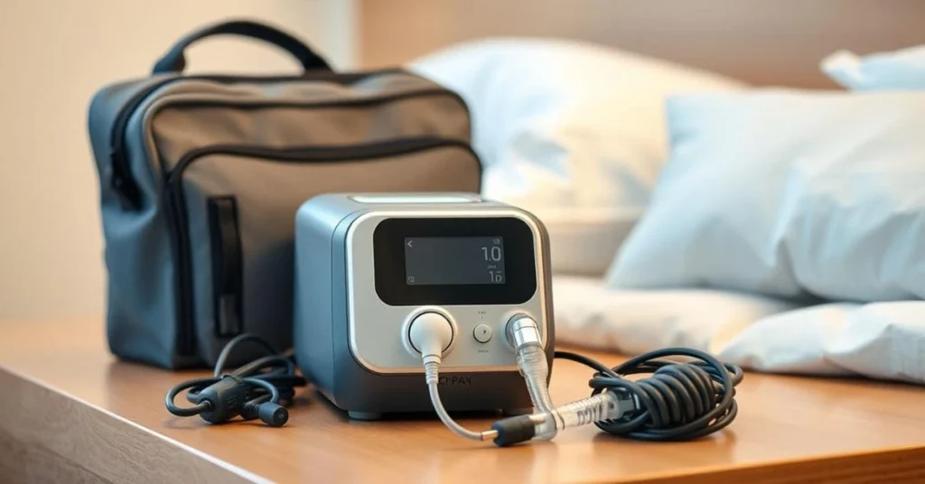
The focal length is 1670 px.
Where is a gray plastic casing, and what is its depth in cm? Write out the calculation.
Location: (377, 343)
Opposite edges: (295, 258), (550, 367)
Span in the image = √((550 − 295)² + (367 − 258)²) = 277 px
Physical span ≈ 18.0 cm
Depth = focal length × physical span ÷ span in the image = 1670 × 18.0 ÷ 277 = 108.5 cm
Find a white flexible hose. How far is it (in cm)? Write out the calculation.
Location: (442, 411)
Opposite edges: (424, 363), (473, 440)
Span in the image = √((473 − 424)² + (440 − 363)²) = 91 px
Physical span ≈ 5.6 cm
Depth = focal length × physical span ÷ span in the image = 1670 × 5.6 ÷ 91 = 102.8 cm
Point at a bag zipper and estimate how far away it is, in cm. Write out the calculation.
Location: (131, 107)
Opposite edges: (109, 151), (459, 96)
Span in the image = √((459 − 109)² + (151 − 96)²) = 354 px
Physical span ≈ 28.2 cm
Depth = focal length × physical span ÷ span in the image = 1670 × 28.2 ÷ 354 = 133.0 cm
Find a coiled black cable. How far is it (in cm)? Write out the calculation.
Location: (668, 395)
Opposite edges: (555, 356), (734, 400)
Span in the image = √((734 − 555)² + (400 − 356)²) = 184 px
Physical span ≈ 11.3 cm
Depth = focal length × physical span ÷ span in the image = 1670 × 11.3 ÷ 184 = 102.6 cm
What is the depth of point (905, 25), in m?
1.707
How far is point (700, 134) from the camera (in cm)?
148.9
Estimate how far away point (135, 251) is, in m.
1.334
